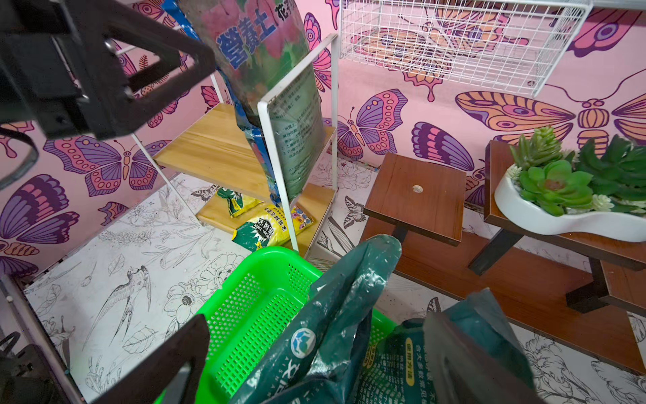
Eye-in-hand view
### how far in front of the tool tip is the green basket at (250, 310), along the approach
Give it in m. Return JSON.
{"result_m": 0.235}

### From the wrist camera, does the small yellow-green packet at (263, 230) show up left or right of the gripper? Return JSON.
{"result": "left"}

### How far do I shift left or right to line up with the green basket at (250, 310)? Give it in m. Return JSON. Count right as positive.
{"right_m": -0.131}

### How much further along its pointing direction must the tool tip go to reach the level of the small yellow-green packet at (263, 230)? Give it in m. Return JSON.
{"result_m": 0.337}

